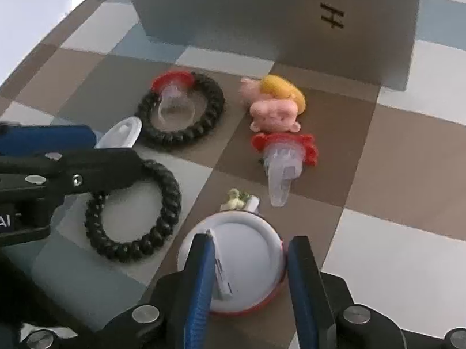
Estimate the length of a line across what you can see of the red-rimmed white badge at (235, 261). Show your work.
Real size ~ 3.9 cm
Endpoints: (202, 219), (267, 302)
Size in the image = sqrt((267 - 202)**2 + (302 - 219)**2) = 105 px
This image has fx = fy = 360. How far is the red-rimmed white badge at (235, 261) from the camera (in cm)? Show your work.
Depth = focal length * real size / size in the image = 360 * 3.9 / 105 = 13.4 cm
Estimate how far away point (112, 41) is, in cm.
25.1
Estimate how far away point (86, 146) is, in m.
0.181
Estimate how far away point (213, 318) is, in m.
0.126
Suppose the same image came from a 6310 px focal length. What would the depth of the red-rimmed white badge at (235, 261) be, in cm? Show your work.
Depth = focal length * real size / size in the image = 6310 * 3.9 / 105 = 234.4 cm
